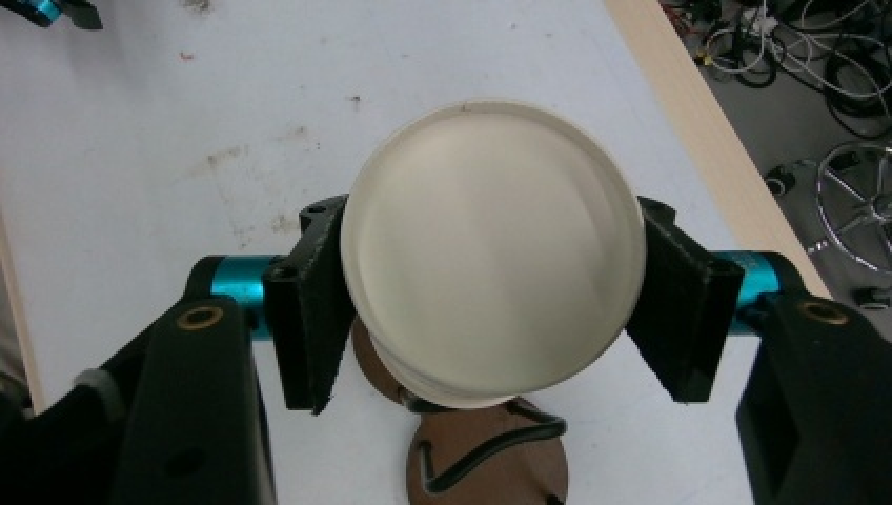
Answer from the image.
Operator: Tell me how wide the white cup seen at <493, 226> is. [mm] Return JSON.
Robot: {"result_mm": 59}
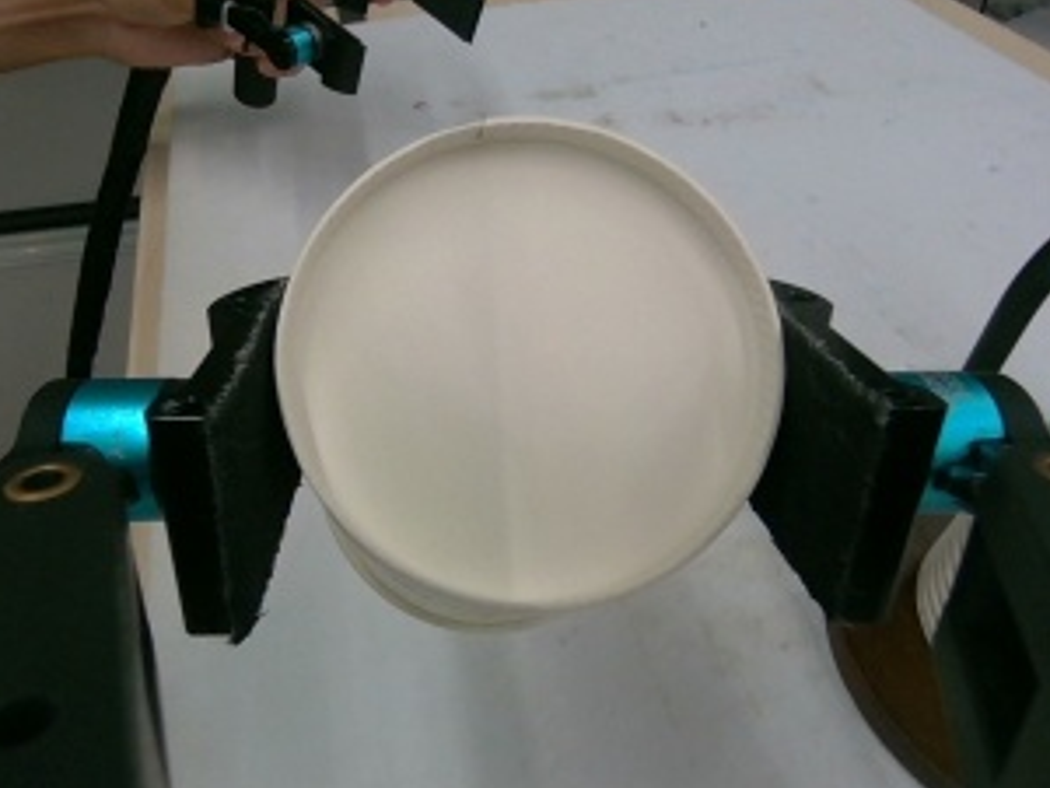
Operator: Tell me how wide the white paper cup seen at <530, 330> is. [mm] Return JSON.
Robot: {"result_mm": 60}
